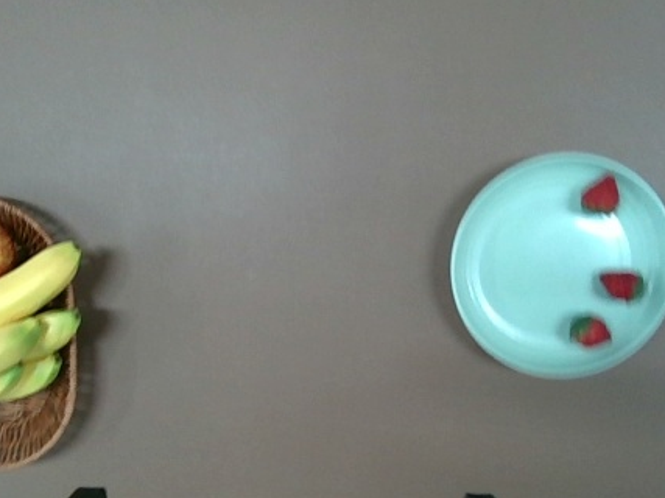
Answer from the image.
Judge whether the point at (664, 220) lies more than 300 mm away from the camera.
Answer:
yes
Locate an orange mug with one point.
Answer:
I can't tell, because I don't see any orange mug.
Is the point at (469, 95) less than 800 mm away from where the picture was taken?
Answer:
yes
